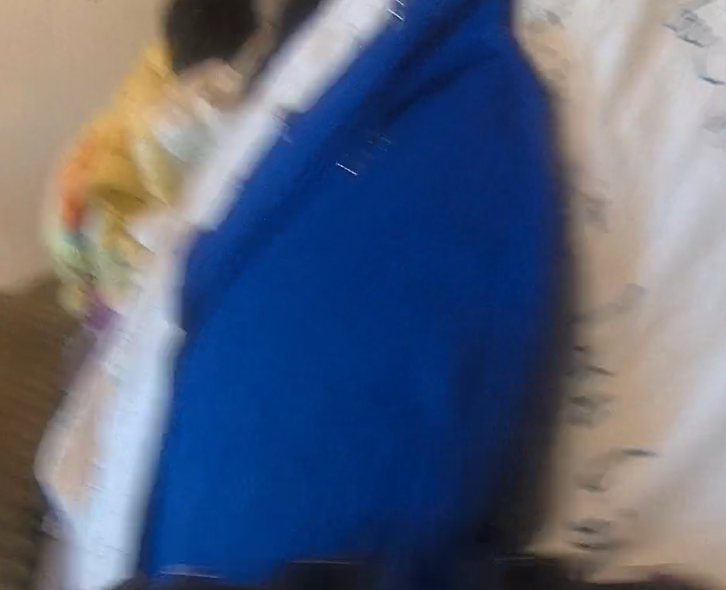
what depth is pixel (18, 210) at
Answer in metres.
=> 2.276 m.
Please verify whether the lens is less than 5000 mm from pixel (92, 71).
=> Yes.
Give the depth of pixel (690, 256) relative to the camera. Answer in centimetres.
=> 13.9 cm.
